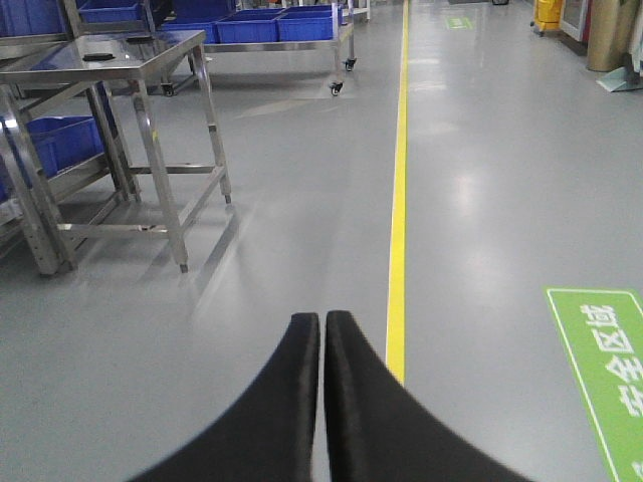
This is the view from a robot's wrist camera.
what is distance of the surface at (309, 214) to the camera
2.21 m
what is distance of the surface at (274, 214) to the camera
2.23 m
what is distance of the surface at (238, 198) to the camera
2.39 m
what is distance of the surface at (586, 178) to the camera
2.32 m
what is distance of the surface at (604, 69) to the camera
3.78 m
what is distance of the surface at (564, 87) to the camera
3.51 m
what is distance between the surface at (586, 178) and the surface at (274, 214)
1.45 m
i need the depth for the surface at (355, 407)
0.08 m
